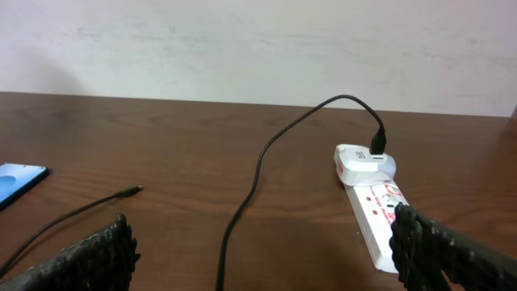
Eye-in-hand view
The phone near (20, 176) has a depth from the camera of 14 in.
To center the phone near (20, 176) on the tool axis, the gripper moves 13 in left and 5 in down.
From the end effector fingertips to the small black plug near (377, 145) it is 11 in.
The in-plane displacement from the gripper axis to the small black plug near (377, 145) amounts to 6 in right and 3 in down.
